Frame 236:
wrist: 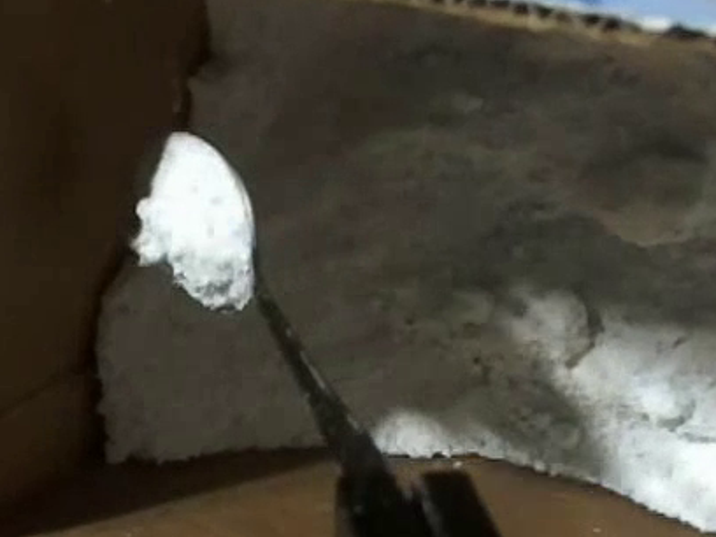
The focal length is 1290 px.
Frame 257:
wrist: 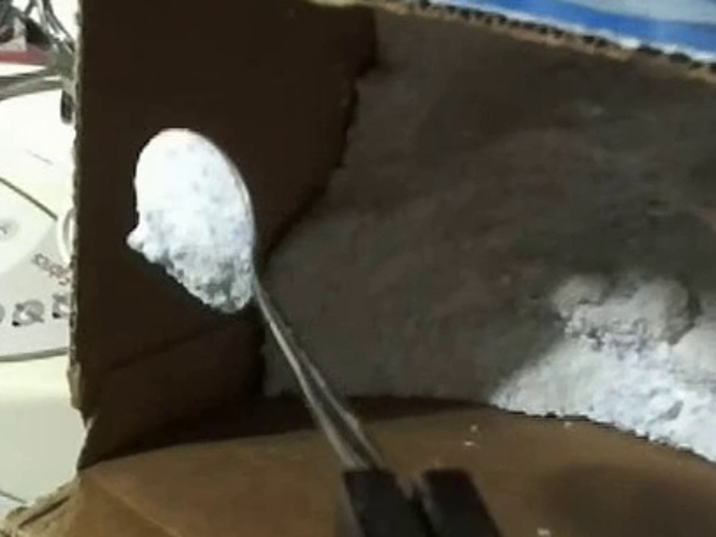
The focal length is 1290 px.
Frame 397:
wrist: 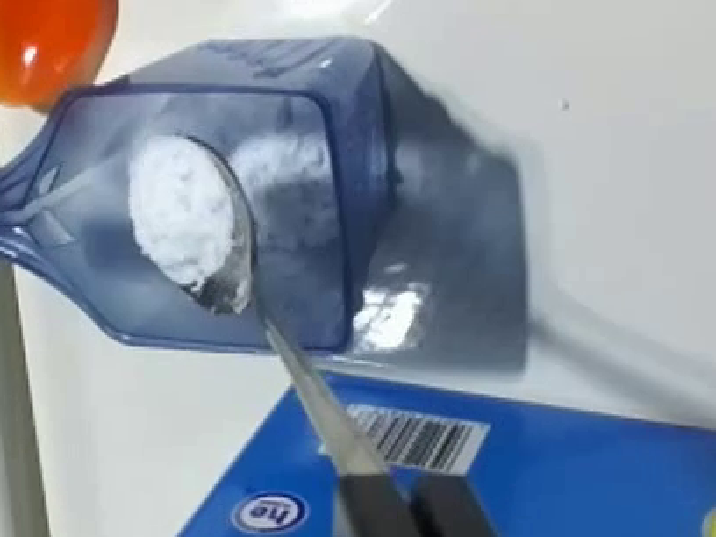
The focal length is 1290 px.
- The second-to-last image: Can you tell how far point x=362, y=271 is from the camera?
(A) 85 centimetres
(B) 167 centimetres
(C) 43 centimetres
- C
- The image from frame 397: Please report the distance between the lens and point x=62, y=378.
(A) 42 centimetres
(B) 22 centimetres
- A
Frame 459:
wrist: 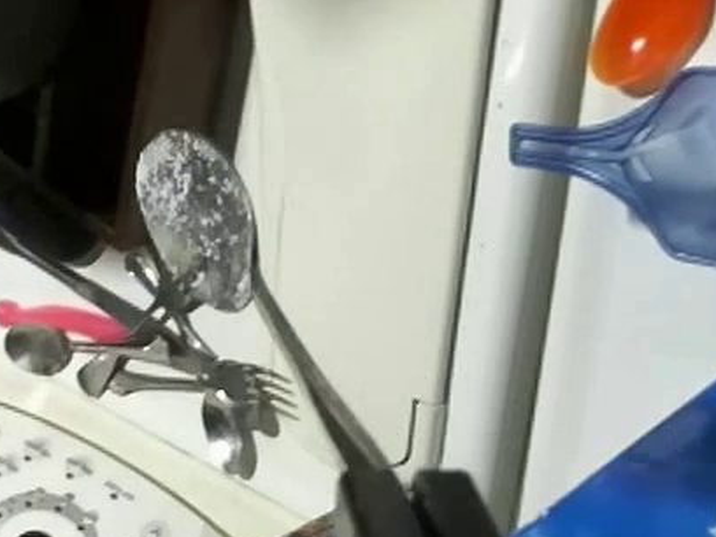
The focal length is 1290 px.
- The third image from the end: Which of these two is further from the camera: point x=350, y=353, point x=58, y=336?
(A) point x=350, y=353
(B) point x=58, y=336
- B
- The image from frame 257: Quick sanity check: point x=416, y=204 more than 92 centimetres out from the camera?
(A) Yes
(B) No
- B
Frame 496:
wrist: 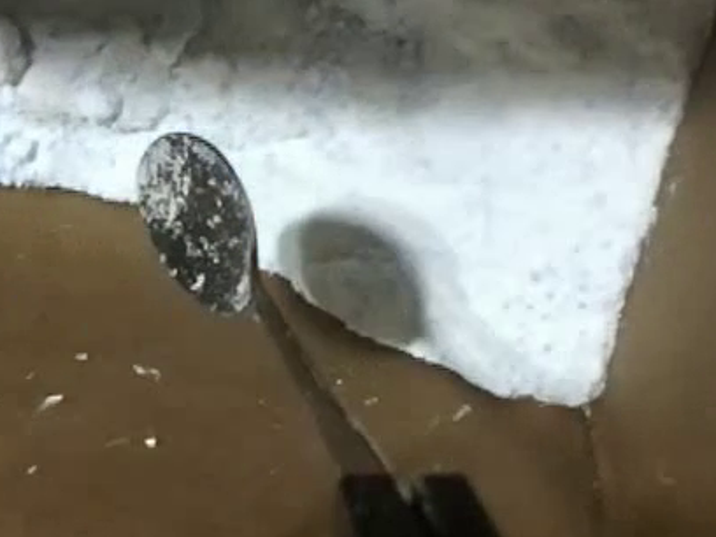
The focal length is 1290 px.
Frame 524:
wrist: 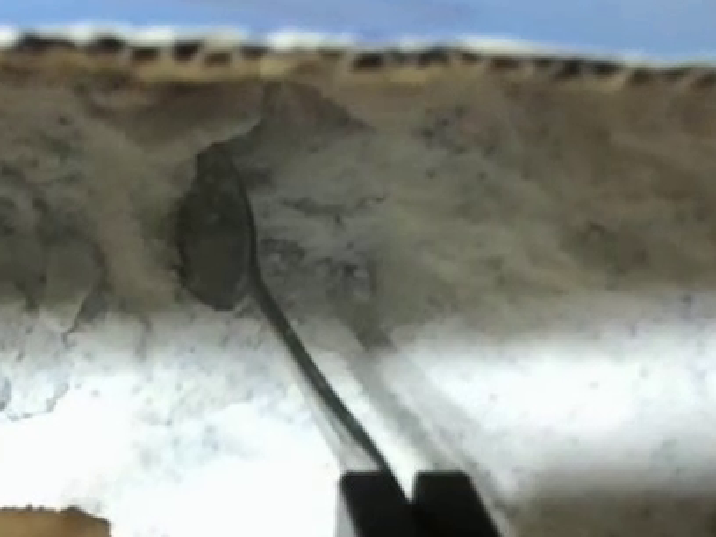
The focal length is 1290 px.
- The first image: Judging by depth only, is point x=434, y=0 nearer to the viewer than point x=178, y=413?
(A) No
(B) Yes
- B
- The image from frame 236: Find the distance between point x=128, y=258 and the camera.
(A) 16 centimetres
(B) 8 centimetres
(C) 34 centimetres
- C
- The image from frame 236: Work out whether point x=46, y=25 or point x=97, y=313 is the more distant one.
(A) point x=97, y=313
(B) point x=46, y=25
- A
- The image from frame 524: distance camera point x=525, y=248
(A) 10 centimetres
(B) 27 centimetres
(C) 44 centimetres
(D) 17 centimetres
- B
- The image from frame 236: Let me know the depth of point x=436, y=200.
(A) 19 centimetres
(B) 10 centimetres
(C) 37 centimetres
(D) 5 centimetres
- C
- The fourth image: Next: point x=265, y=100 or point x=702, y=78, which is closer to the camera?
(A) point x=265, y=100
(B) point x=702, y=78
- B
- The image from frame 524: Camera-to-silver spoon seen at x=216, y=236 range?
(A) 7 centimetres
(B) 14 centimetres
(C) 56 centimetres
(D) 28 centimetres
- D
